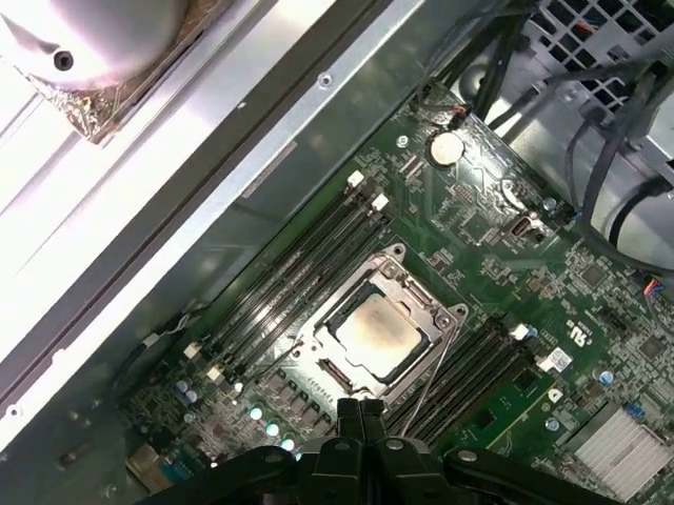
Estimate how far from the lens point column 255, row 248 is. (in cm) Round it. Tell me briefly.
From the viewpoint of this photo, point column 255, row 248 is 26 cm away.
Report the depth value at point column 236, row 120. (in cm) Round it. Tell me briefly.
Along the camera's viewing axis, point column 236, row 120 is 12 cm out.
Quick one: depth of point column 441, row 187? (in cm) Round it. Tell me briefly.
Along the camera's viewing axis, point column 441, row 187 is 27 cm out.
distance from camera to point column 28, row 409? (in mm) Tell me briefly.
The range from the camera to point column 28, row 409 is 128 mm.
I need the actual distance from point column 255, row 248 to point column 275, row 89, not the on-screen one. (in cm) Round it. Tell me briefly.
Point column 275, row 89 lies at a distance from point column 255, row 248 of about 15 cm.
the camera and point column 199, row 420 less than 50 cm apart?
Yes.
